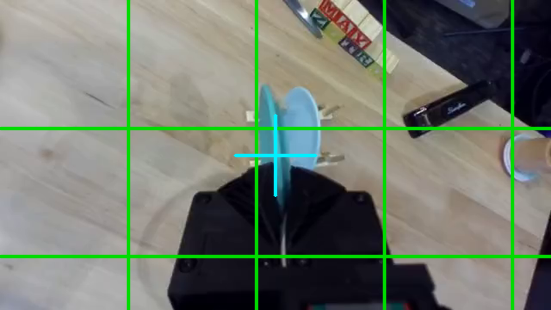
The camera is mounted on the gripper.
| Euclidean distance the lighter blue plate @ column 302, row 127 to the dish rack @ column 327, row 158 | 92 millimeters. |
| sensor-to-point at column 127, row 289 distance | 379 millimeters. |
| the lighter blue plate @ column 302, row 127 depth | 364 millimeters. |
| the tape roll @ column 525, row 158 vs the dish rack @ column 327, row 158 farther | The tape roll. |
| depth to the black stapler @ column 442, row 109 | 454 millimeters. |
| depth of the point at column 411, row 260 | 484 millimeters. |
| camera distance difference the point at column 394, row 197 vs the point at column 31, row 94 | 115 millimeters. |
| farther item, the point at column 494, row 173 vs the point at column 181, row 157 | The point at column 494, row 173. |
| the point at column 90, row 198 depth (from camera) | 379 millimeters. |
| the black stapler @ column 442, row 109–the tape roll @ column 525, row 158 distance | 197 millimeters. |
